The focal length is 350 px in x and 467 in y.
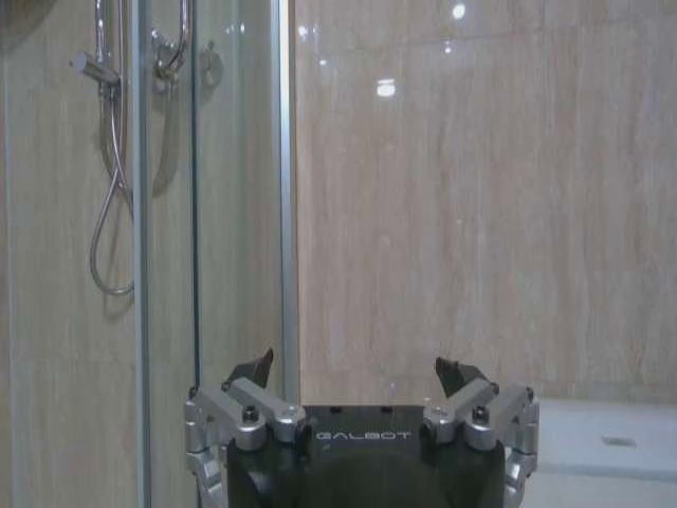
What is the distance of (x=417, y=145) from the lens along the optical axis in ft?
2.673

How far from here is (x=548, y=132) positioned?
757 millimetres

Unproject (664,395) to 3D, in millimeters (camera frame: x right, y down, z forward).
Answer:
(701, 218, 722)

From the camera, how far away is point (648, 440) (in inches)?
20.39

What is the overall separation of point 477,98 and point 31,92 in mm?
1176

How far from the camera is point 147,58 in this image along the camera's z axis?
39.0 cm

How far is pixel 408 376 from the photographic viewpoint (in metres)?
0.820

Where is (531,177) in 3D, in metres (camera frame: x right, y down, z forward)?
(0.435, -0.141, 0.765)

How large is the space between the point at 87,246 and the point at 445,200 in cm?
92.8

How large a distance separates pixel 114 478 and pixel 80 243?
47.7 centimetres

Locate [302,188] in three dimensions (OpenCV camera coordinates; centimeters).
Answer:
(-9.7, -13.7, 87.3)

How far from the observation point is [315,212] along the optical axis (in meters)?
0.865

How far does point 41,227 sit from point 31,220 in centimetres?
3.4

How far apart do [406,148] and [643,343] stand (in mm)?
611

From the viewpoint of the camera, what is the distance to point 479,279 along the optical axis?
2.594 feet

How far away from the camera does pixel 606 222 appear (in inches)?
29.06

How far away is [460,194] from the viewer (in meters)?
0.795

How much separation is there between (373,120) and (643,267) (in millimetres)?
646
